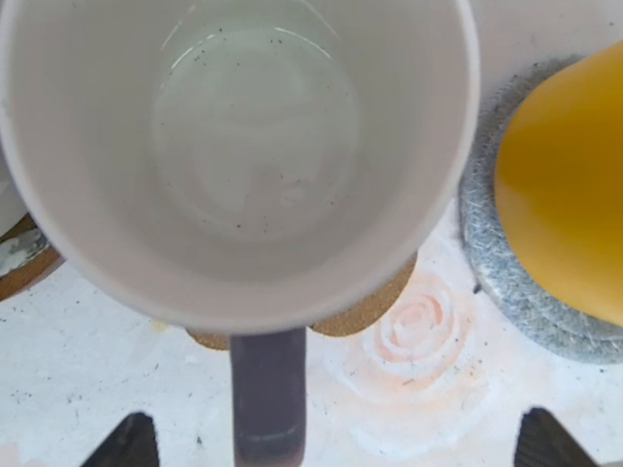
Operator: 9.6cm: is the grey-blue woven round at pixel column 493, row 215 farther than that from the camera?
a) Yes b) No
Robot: a
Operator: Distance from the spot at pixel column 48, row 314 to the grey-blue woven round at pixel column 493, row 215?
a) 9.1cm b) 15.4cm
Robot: b
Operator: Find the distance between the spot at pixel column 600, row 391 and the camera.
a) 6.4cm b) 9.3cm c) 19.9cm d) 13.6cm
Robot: c
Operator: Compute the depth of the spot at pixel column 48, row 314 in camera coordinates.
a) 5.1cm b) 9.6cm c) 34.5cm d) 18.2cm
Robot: d
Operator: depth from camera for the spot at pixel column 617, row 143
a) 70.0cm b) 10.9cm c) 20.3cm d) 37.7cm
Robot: b
